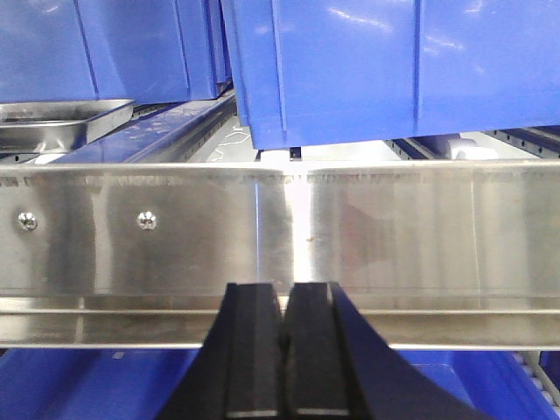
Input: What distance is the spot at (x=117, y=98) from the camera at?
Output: 50 centimetres or so.
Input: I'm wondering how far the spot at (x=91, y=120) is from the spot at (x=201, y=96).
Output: I'd say 14 centimetres.
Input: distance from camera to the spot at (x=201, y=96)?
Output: 50 centimetres from the camera.
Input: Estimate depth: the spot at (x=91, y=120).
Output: Depth: 38 centimetres.
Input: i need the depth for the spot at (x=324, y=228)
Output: The camera is 22 centimetres from the spot at (x=324, y=228).
